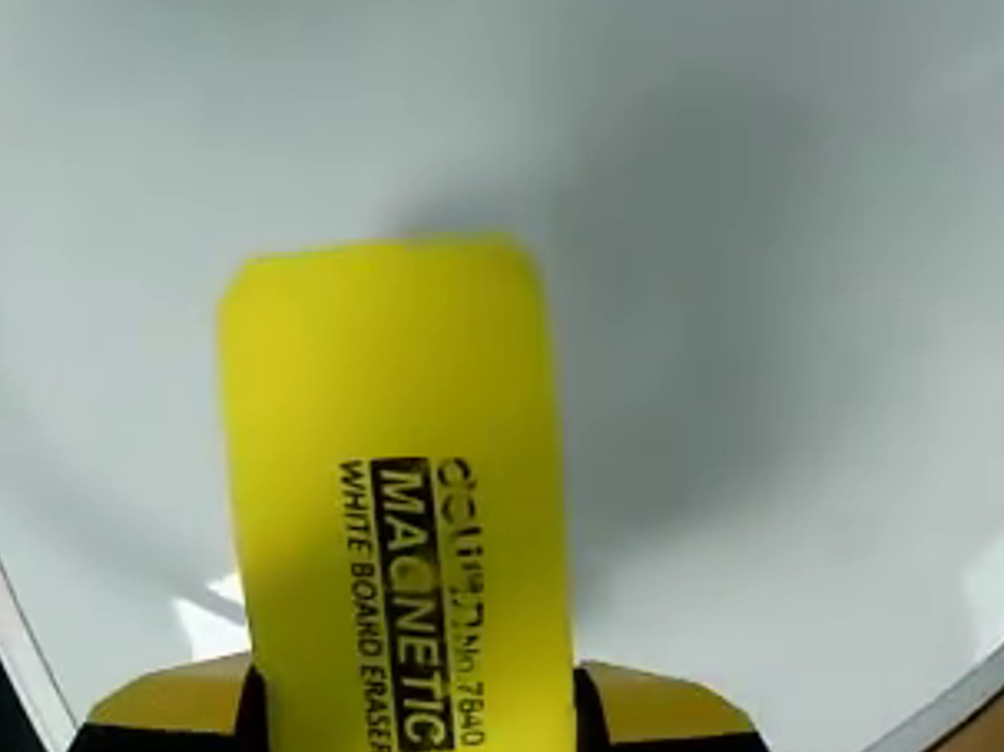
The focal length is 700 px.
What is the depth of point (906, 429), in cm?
17.0
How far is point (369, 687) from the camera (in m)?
0.09
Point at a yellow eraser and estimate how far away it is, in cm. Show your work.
Location: (386, 369)
Endpoints: (241, 588), (565, 563)
Size in the image = sqrt((565 - 241)^2 + (588 - 563)^2) = 325 px
Physical size: about 4.7 cm
Distance = focal length * physical size / size in the image = 700 * 4.7 / 325 = 10.1 cm
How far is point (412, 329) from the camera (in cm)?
10.0
